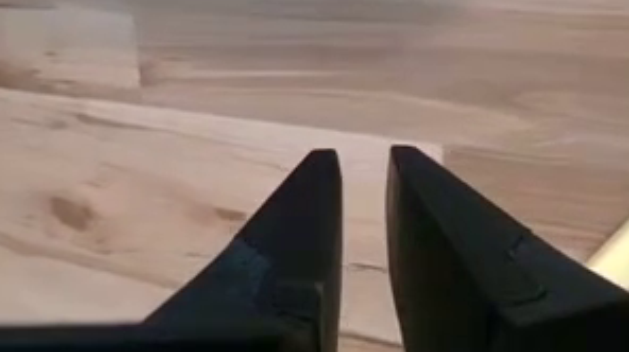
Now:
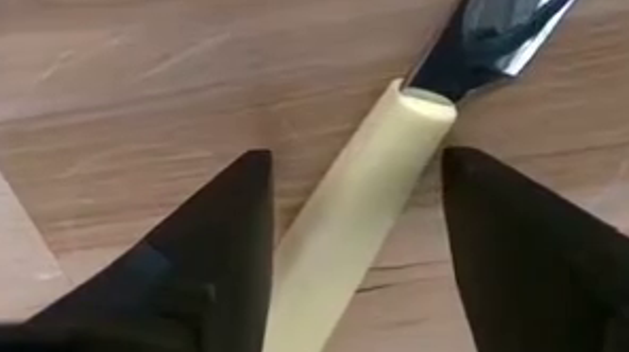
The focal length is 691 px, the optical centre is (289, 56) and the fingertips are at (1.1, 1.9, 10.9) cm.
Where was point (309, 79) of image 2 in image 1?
[600, 170]
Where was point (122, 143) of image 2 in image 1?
[507, 173]
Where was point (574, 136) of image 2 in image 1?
out of view
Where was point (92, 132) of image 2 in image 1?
[496, 164]
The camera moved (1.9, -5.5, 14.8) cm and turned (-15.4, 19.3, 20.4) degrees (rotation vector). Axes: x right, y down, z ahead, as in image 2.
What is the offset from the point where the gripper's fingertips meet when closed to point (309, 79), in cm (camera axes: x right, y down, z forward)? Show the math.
Match in image 1: (600, 170)
Lens distortion: small
Without the rotation = (600, 170) rotated by (15.4, -19.3, -20.4) degrees = (340, -84)
Parallax in y = -84 − 79 = -163 px
Pixels from centre = -84 − 56 = -140 px
Depth = (focal length × move down − pixels from centre × move ahead) ÷ parallax = (691 × (-5.5) − (-140) × 14.8) ÷ (-163) = (-3800.5 − (-2072)) ÷ (-163) = -1728.5 ÷ (-163) = 10.6 cm
Right of the camera = (x − centre x) × depth ÷ focal length = (309 − 289) × 10.6 ÷ 691 = 0.3 cm
Down from the camera = (y − centre y) × depth ÷ focal length = (79 − 56) × 10.6 ÷ 691 = 0.4 cm
From the fingertips = (right, down, depth) − fingertips = (0.3, 0.4, 10.6) − (1.1, 1.9, 10.9) = (-0.8, -1.5, -0.3) cm
Would closing now pinch that exact spot? maybe
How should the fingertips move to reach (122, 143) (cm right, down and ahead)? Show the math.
Match in image 1: (507, 173)
Lens distortion: small
Without the rotation = (507, 173) rotated by (15.4, -19.3, -20.4) degrees = (264, -52)
Parallax in y = -52 − 143 = -195 px
Pixels from centre = -52 − 56 = -108 px
Depth = (focal length × move down − pixels from centre × move ahead) ÷ parallax = (691 × (-5.5) − (-108) × 14.8) ÷ (-195) = (-3800.5 − (-1598.4)) ÷ (-195) = -2202.1 ÷ (-195) = 11.3 cm
Right of the camera = (x − centre x) × depth ÷ focal length = (122 − 289) × 11.3 ÷ 691 = -2.7 cm
Down from the camera = (y − centre y) × depth ÷ focal length = (143 − 56) × 11.3 ÷ 691 = 1.4 cm
From the fingertips = (right, down, depth) − fingertips = (-2.7, 1.4, 11.3) − (1.1, 1.9, 10.9) = (-3.8, -0.5, 0.4) cm
Would closing now pinch that exact spot? maybe
